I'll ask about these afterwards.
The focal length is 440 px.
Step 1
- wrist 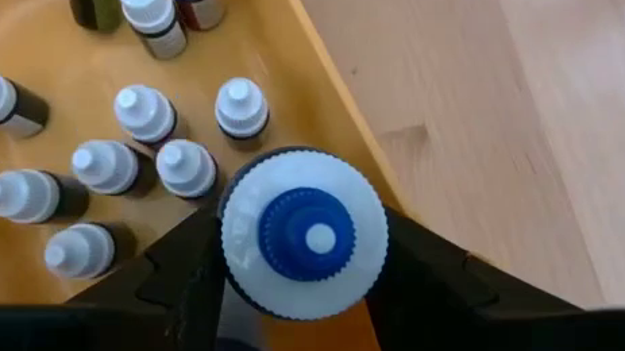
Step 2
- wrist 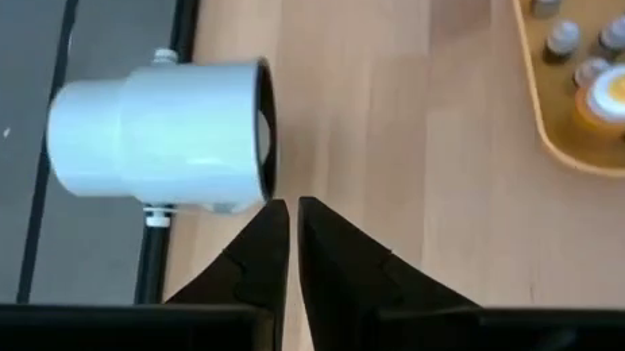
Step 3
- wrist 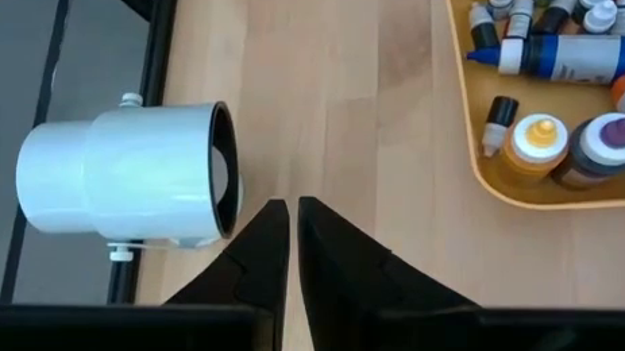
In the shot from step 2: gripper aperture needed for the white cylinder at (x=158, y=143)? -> 99 mm
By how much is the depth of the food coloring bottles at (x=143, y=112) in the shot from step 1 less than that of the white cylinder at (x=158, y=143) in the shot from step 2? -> 149 mm
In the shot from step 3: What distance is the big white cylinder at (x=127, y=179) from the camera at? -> 302 mm
